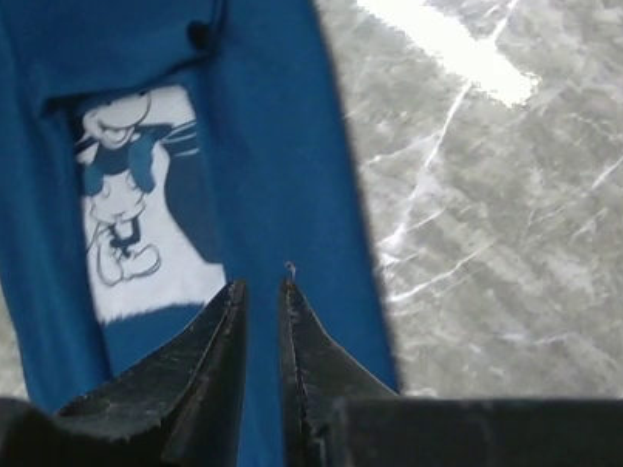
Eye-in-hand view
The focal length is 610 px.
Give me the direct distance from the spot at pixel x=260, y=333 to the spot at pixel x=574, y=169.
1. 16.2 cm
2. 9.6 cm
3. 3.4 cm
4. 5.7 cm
1
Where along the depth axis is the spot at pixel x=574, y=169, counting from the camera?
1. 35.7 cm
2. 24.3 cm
2
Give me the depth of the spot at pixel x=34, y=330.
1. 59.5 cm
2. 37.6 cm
2
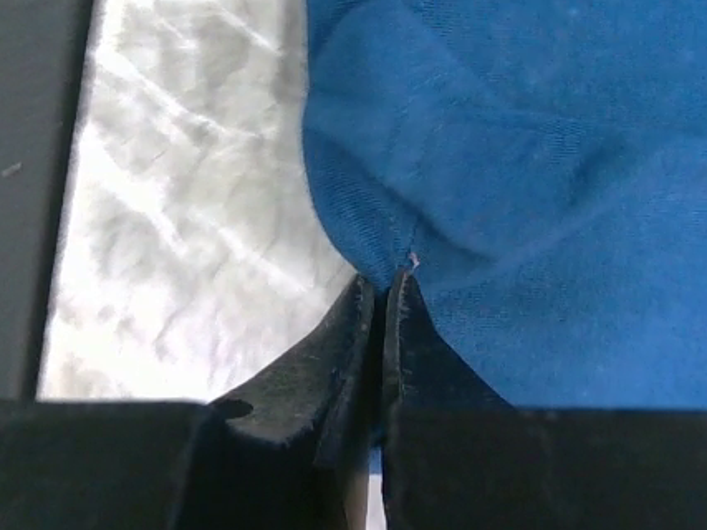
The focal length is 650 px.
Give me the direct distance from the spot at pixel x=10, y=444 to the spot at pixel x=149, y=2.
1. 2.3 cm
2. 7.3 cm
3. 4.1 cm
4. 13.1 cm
4
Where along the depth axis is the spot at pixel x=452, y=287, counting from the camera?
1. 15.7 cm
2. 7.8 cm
1
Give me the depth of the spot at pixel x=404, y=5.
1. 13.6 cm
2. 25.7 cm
1
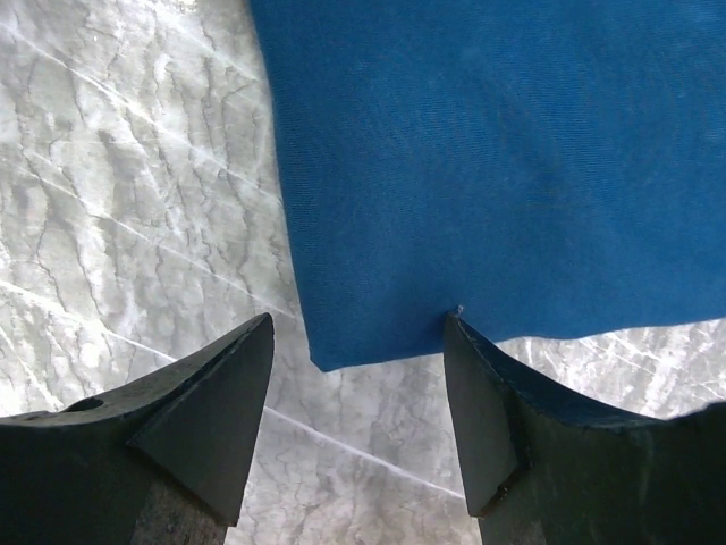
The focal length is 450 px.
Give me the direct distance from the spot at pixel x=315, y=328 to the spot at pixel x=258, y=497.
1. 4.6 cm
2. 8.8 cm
2
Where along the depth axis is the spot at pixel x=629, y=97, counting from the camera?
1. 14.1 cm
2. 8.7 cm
1
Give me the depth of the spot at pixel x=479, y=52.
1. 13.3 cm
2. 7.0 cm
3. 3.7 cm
1
